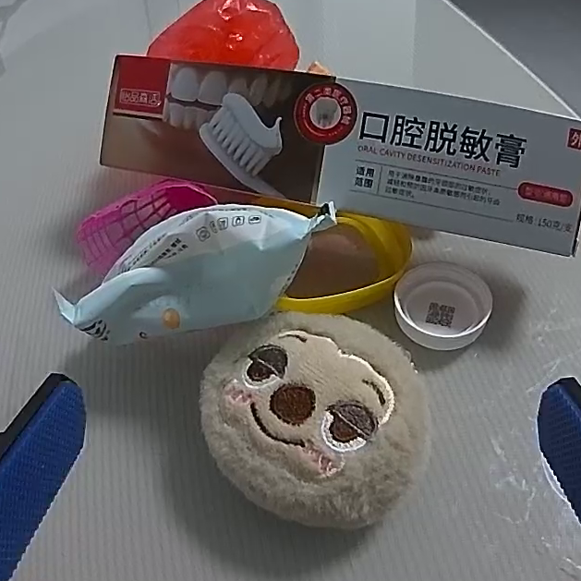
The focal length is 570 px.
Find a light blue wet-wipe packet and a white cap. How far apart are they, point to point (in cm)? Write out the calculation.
Light blue wet-wipe packet: at (193, 284), depth ≈ 18.4 cm
White cap: at (442, 308), depth ≈ 23.0 cm
Offset in the image plane ≈ 9.5 cm
Depth offset = 23.0 - 18.4 = 4.6 cm
Distance = √(offset in the image plane² + depth offset²) = √(9.5² + 4.6²) = 10.6 cm
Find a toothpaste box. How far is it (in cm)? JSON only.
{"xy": [348, 159], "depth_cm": 22.1}
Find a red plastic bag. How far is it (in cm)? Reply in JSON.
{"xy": [225, 30], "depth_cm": 27.2}
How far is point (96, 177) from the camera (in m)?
0.323
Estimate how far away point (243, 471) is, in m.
0.154
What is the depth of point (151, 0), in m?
0.571
